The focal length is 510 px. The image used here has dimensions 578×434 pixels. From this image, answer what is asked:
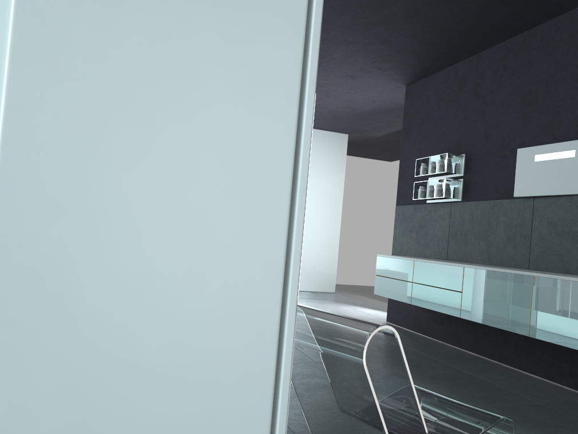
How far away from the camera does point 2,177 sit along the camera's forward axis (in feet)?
1.99

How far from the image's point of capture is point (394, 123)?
10772 millimetres

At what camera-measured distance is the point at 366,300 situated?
36.3 ft

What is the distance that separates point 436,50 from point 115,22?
6658mm

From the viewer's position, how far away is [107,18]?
65cm

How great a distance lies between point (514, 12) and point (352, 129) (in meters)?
6.29

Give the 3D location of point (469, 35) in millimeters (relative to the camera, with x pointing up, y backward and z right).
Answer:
(2158, -6102, 2149)

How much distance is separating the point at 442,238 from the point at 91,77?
6.70m

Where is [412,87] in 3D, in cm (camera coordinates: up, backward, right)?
(204, -805, 195)

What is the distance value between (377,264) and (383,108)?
378cm

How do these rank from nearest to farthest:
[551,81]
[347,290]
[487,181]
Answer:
1. [551,81]
2. [487,181]
3. [347,290]

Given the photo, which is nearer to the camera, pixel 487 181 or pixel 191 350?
pixel 191 350

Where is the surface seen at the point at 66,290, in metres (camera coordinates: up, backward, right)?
(-0.09, -0.63, -0.28)

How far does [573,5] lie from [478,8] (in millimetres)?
908

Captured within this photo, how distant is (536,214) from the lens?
542 centimetres

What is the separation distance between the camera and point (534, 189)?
536 cm

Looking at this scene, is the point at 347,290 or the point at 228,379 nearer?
the point at 228,379

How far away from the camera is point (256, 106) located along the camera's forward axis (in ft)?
2.33

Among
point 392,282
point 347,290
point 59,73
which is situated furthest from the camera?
point 347,290

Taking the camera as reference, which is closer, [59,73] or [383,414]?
[59,73]

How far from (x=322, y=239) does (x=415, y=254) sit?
14.9ft

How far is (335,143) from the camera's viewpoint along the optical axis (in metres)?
12.0

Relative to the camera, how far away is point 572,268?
16.1 ft
